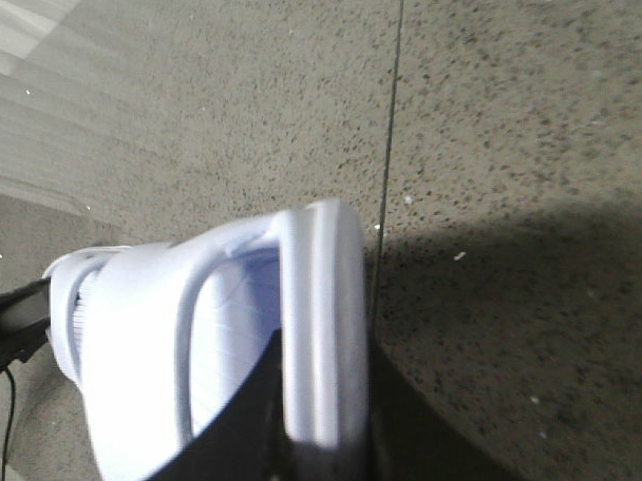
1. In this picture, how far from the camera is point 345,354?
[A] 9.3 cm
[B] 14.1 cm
[A] 9.3 cm
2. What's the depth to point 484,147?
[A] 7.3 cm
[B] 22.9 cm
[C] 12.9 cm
[B] 22.9 cm
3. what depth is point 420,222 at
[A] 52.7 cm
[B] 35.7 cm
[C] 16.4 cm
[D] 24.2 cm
[D] 24.2 cm
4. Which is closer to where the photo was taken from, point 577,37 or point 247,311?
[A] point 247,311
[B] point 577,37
[A] point 247,311
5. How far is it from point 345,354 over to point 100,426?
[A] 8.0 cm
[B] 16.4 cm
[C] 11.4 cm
[B] 16.4 cm
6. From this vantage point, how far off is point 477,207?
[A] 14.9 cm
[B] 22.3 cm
[B] 22.3 cm
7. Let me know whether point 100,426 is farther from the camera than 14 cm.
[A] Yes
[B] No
[A] Yes
